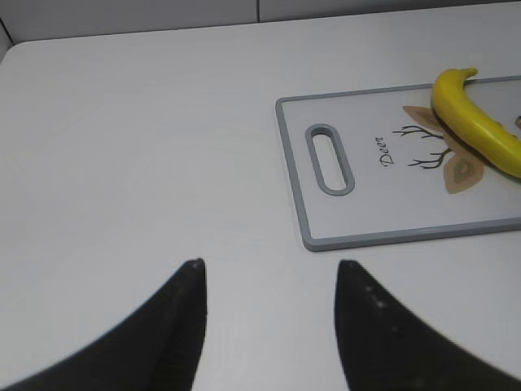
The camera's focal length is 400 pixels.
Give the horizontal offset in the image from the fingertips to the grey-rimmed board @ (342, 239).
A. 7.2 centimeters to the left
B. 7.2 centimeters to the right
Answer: B
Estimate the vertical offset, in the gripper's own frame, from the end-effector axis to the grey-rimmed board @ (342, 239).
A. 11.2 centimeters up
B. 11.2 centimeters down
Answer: B
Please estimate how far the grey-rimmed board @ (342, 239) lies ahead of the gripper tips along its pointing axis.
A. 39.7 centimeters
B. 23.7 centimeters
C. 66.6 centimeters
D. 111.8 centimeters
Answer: B
